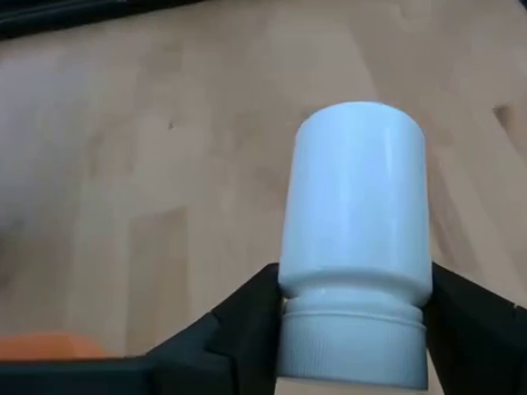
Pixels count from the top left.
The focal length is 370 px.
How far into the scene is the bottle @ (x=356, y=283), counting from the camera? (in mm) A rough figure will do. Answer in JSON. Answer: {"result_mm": 81}
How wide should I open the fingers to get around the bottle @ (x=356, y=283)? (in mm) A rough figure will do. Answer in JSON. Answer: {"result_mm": 36}
